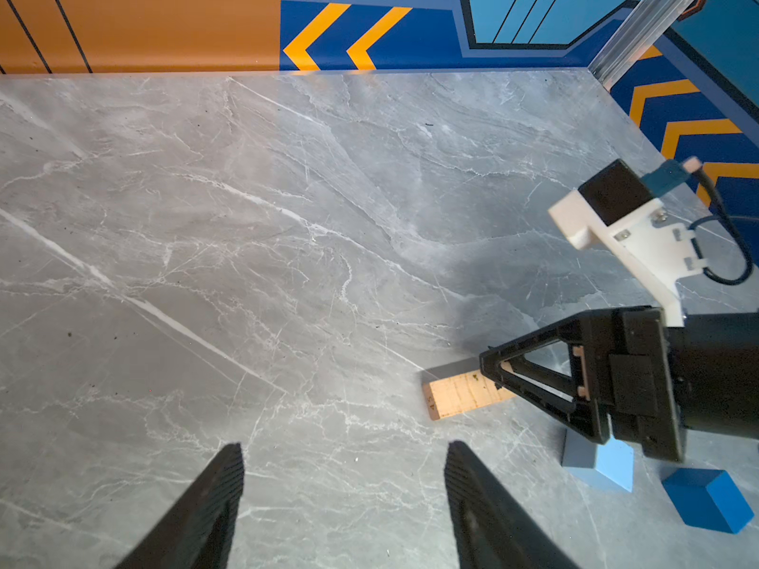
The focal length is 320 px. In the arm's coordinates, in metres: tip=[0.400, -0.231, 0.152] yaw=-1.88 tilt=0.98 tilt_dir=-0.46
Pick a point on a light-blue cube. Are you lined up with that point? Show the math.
Light-blue cube: at (602, 465)
Where the gripper would land if it went straight down: (297, 464)
Offset right in the picture ≈ 0.210 m
Offset up in the picture ≈ -0.003 m
Picture right, in the arm's axes = (cos(yaw), sin(yaw)) = (cos(-1.88), sin(-1.88)) = (-0.304, -0.953)
Picture up, in the arm's axes = (-sin(yaw), cos(yaw)) = (0.953, -0.304)
Move = offset right × picture right + offset up × picture up = 0.210 × (-0.304, -0.953) + (-0.003) × (0.953, -0.304) = (-0.067, -0.199) m
New position = tip + move = (0.400, -0.231) + (-0.067, -0.199) = (0.333, -0.430) m
Length of the move = √((-0.067)² + (-0.199)²) = 0.210 m
Lined up (within 0.02 m)? 0.210 ≥ 0.02, so no
